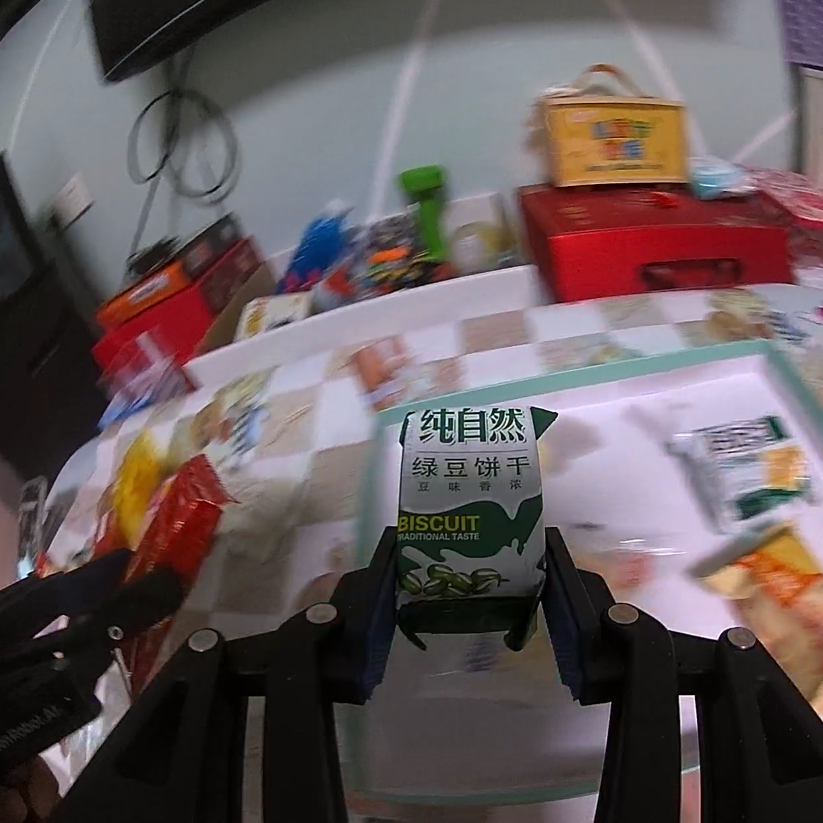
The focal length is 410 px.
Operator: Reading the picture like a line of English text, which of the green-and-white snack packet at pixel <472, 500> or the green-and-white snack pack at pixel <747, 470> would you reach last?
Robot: the green-and-white snack pack
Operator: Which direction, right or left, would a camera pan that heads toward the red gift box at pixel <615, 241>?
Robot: right
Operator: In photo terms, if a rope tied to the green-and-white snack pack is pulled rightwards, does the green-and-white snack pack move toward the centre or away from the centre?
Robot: away from the centre
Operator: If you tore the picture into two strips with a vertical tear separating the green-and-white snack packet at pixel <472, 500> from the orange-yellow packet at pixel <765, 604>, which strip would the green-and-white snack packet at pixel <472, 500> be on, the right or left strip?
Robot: left
